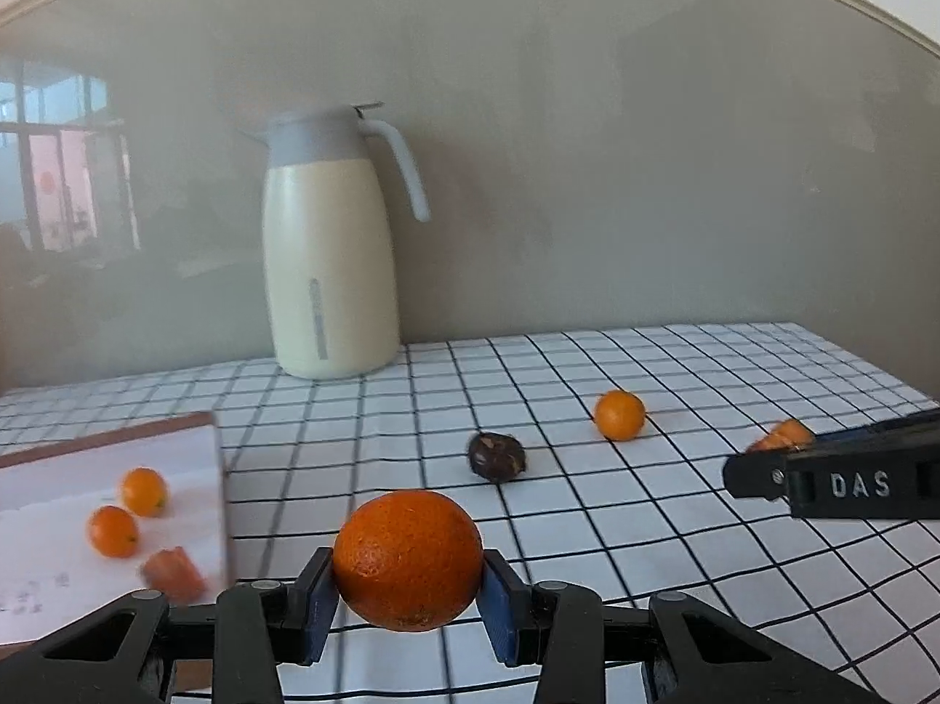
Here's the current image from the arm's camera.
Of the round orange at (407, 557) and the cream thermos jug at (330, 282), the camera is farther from the cream thermos jug.
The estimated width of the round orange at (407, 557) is 1.5 inches.
